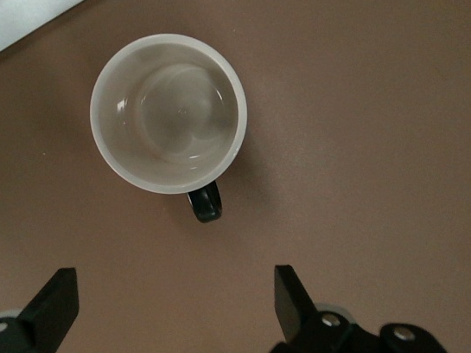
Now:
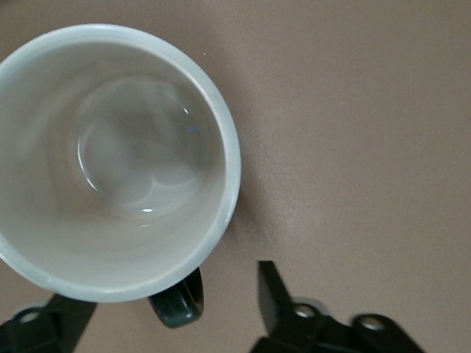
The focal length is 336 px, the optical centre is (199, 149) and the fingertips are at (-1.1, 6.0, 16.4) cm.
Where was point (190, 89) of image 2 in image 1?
[217, 70]
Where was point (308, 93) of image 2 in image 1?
[302, 61]
